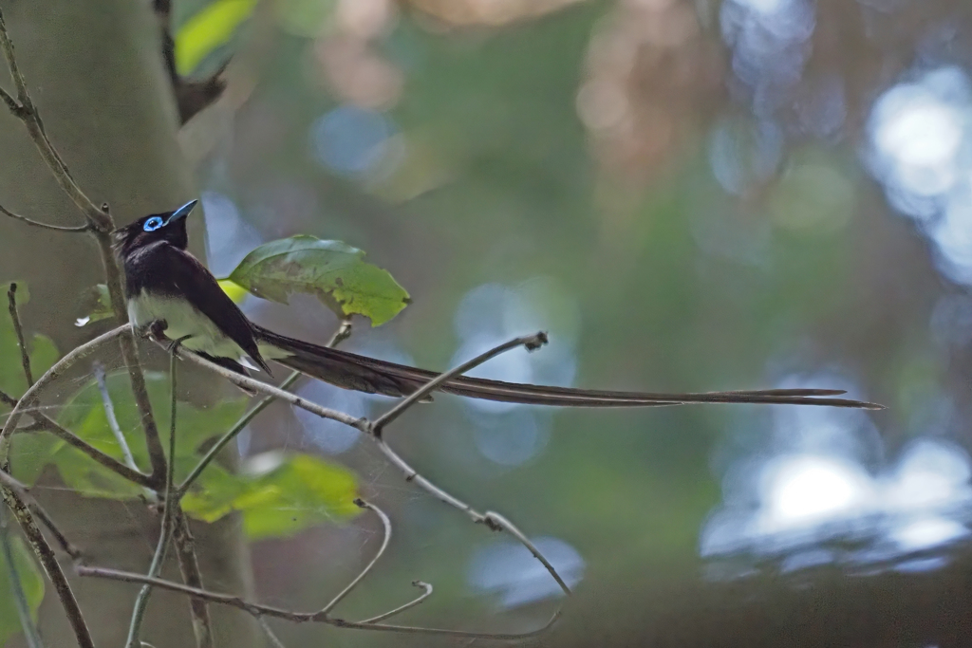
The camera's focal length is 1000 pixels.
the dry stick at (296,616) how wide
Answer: 0.4 cm.
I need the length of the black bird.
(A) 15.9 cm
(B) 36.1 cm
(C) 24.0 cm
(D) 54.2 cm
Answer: B
